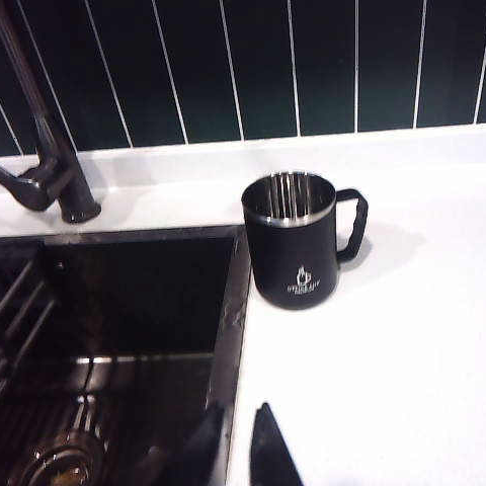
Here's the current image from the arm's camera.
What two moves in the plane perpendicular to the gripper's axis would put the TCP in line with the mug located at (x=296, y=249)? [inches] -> 0.5 in right and 5.1 in down
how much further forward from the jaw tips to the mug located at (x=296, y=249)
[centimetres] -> 26.9 cm
